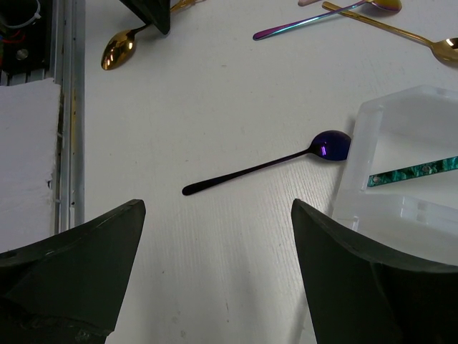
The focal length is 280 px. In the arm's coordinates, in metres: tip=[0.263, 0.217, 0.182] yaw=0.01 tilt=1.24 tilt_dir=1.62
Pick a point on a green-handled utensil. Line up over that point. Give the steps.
Green-handled utensil: at (415, 171)
Where the gripper would land: (238, 244)
Gap right in the picture ~ 0.183 m
Gap up in the picture ~ 0.068 m
Picture right, in the arm's axes = (cos(yaw), sin(yaw)) = (cos(0.01), sin(0.01)) = (1.000, 0.010)
Picture up, in the arm's axes = (-sin(yaw), cos(yaw)) = (-0.010, 1.000)
Move = gap right * picture right + gap up * picture up = 0.183 * (1.000, 0.010) + 0.068 * (-0.010, 1.000) = (0.182, 0.070) m
New position = tip + move = (0.263, 0.217) + (0.182, 0.070) = (0.445, 0.287) m
Distance to move = sqrt(0.182**2 + 0.070**2) = 0.195 m
Lined up before the move (within 0.02 m)? 0.195 >= 0.02, so no
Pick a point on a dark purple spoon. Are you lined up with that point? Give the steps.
Dark purple spoon: at (330, 146)
Where the gripper would land: (238, 244)
Gap right in the picture ~ 0.106 m
Gap up in the picture ~ 0.107 m
Picture right, in the arm's axes = (cos(yaw), sin(yaw)) = (cos(0.01), sin(0.01)) = (1.000, 0.010)
Picture up, in the arm's axes = (-sin(yaw), cos(yaw)) = (-0.010, 1.000)
Move = gap right * picture right + gap up * picture up = 0.106 * (1.000, 0.010) + 0.107 * (-0.010, 1.000) = (0.105, 0.108) m
New position = tip + move = (0.263, 0.217) + (0.105, 0.108) = (0.368, 0.325) m
Distance to move = sqrt(0.105**2 + 0.108**2) = 0.151 m
Lined up (within 0.02 m)? 0.151 >= 0.02, so no
